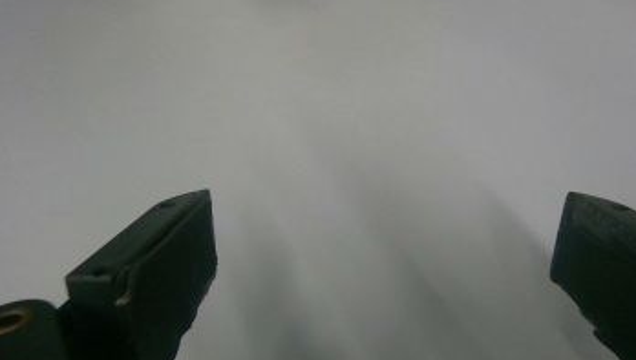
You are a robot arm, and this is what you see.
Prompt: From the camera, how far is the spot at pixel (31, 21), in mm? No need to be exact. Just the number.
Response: 212

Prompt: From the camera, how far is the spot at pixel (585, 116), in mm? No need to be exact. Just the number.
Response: 163

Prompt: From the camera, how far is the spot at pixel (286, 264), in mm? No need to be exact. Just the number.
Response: 137

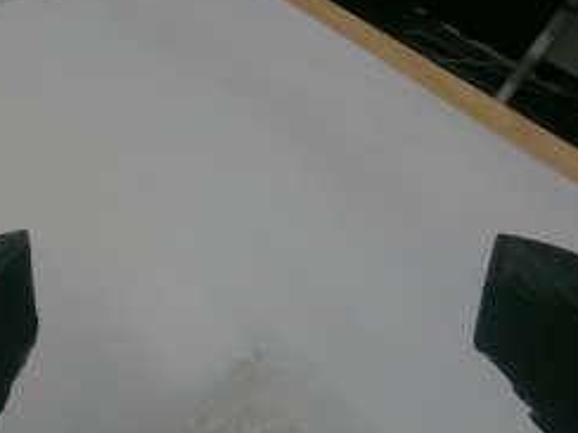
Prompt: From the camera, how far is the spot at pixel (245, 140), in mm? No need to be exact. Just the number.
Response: 336

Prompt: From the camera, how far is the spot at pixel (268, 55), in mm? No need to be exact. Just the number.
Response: 421

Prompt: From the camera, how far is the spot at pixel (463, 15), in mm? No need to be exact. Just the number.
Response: 1696

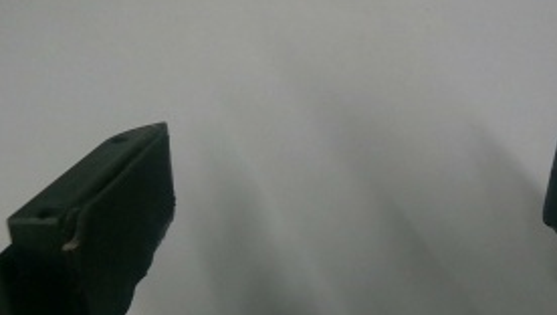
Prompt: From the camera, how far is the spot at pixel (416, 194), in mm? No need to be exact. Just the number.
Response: 137

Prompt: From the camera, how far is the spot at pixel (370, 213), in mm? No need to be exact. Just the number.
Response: 136

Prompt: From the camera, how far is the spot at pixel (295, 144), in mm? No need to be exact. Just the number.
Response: 148

